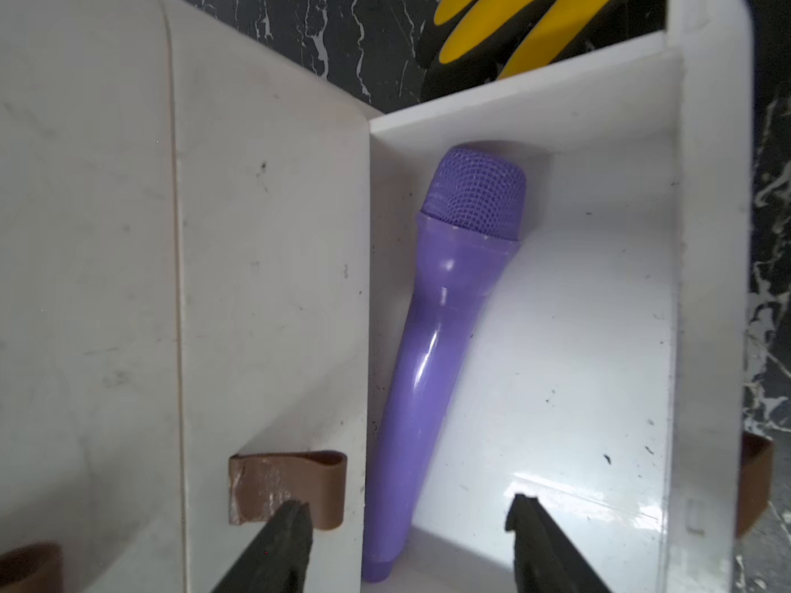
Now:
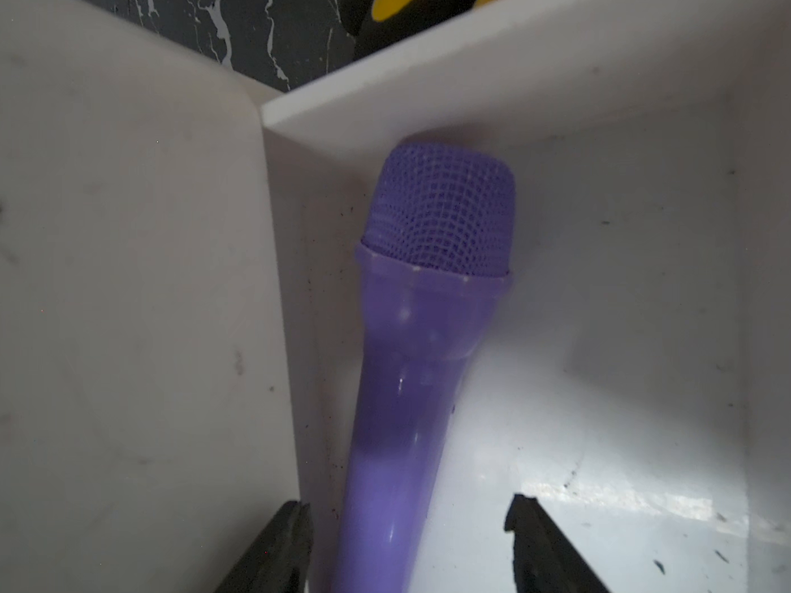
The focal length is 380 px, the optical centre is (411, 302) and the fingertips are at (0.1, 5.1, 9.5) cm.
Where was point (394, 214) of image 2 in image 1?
[444, 194]
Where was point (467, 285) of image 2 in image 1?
[486, 242]
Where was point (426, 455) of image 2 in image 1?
[449, 370]
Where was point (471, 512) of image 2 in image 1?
[477, 420]
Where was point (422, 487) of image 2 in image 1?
[443, 397]
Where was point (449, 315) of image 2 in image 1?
[474, 263]
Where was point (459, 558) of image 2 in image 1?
[466, 456]
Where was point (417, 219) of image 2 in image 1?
[458, 197]
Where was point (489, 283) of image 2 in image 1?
[502, 243]
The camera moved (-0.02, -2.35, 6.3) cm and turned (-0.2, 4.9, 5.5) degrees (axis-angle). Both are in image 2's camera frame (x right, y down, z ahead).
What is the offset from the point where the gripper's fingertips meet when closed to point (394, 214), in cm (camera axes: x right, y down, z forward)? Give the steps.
Match in image 1: (444, 194)
Lens distortion: small, but non-square pixels can throw off triangulation
Depth by eye ≈ 10.7 cm
Right of the camera ≈ -0.5 cm
Down from the camera ≈ -2.3 cm
From the fingertips = (right, down, depth) − fingertips = (-0.5, -2.3, 10.7) − (0.1, 5.1, 9.5) = (-0.6, -7.4, 1.2) cm
If I closed now, would that point be between the fingertips? no
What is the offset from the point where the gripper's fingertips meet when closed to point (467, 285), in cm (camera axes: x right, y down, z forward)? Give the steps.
Match in image 1: (486, 242)
Lens distortion: small, but non-square pixels can throw off triangulation
Depth by eye ≈ 10.4 cm
Right of the camera = (x − centre x) × depth ÷ focal length = (467 − 411) × 10.4 ÷ 380 = 1.5 cm
Down from the camera = (y − centre y) × depth ÷ focal length = (285 − 302) × 10.4 ÷ 380 = -0.5 cm
From the fingertips = (right, down, depth) − fingertips = (1.5, -0.5, 10.4) − (0.1, 5.1, 9.5) = (1.4, -5.6, 0.9) cm
If I closed now, would that point be between the fingertips? no
